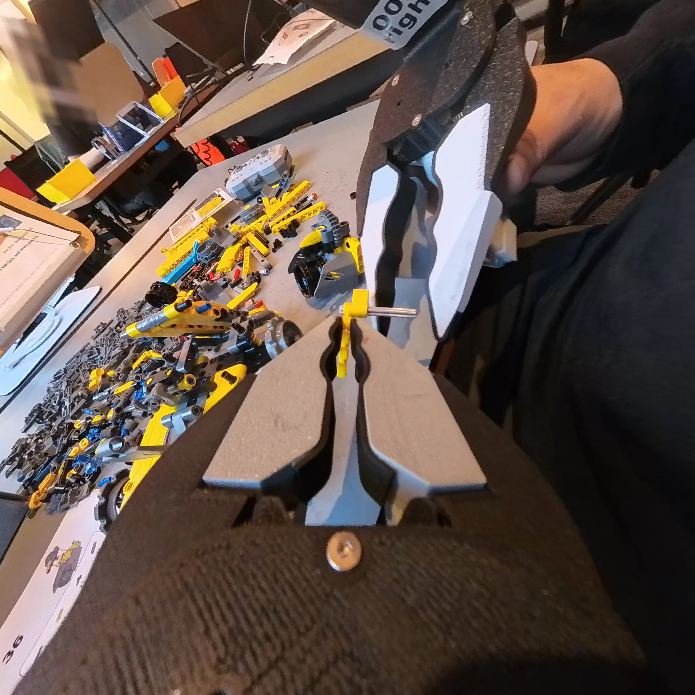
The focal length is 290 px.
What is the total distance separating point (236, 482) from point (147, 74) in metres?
7.557

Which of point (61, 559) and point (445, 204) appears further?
point (61, 559)

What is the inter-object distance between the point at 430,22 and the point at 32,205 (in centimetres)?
68.5

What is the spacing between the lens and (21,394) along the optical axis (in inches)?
16.89

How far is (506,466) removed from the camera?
6.8cm

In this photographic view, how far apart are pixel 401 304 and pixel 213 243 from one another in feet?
0.991

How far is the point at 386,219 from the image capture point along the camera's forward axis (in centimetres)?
16.6

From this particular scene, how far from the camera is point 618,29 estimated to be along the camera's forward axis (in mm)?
544

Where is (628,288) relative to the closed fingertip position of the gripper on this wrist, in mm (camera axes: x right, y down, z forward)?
(105, -7, -43)

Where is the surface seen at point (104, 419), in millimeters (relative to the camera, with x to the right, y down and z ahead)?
(-234, 70, 281)

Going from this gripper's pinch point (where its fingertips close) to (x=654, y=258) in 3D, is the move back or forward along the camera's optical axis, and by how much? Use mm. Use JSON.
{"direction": "back", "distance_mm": 48}

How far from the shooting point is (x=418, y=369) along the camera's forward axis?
0.098 metres

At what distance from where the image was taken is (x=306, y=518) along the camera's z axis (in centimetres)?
15.4

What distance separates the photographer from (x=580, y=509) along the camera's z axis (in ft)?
0.367

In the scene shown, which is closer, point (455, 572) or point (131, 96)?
point (455, 572)

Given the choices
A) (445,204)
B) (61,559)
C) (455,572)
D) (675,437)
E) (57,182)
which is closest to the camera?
(455,572)

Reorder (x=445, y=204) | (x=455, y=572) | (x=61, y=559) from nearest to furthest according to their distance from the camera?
(x=455, y=572)
(x=445, y=204)
(x=61, y=559)

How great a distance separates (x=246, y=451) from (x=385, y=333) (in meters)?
0.118

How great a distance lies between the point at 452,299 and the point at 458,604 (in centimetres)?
10.9

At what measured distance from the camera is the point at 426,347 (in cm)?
17.9

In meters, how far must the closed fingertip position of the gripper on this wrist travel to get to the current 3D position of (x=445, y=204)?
0.070

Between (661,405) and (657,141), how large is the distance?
0.186 m

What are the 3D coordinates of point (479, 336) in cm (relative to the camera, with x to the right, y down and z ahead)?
(8.0, -0.7, 17.7)

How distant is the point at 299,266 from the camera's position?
23.0 centimetres

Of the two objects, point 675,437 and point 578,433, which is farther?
point 578,433

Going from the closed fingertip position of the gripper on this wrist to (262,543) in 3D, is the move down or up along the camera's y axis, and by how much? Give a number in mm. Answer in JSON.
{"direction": "down", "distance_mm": 49}

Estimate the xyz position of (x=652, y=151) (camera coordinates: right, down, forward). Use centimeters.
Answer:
(18.7, -12.0, 17.9)
